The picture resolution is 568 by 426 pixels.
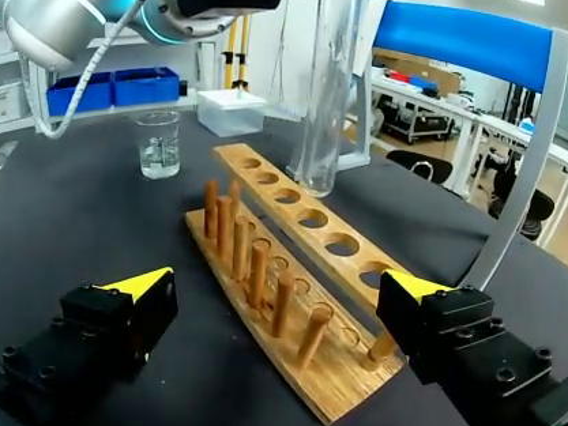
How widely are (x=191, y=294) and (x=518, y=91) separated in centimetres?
332.6

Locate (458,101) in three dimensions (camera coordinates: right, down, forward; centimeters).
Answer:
(111.4, -66.5, 147.4)

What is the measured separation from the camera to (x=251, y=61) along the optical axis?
7.481 feet

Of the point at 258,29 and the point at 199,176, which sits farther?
the point at 258,29

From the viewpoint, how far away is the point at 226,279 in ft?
0.755

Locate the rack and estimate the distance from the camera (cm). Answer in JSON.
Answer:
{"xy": [288, 264], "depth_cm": 25.7}

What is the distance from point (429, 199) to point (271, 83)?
2.457m

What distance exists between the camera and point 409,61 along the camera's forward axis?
2699 mm

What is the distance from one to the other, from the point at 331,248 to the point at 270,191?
115mm

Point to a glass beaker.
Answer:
(161, 143)

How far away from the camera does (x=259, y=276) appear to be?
0.189 meters

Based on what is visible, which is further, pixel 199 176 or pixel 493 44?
pixel 199 176

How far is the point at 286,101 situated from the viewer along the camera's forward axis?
2720 millimetres

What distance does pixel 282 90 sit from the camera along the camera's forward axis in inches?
103.43

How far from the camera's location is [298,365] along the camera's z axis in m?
0.167

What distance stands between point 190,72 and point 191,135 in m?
1.903

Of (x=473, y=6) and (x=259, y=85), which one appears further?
(x=473, y=6)

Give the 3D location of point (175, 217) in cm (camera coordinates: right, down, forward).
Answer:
(-12.3, 0.7, 31.1)

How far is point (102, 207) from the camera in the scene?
0.303 meters

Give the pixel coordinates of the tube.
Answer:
(331, 45)
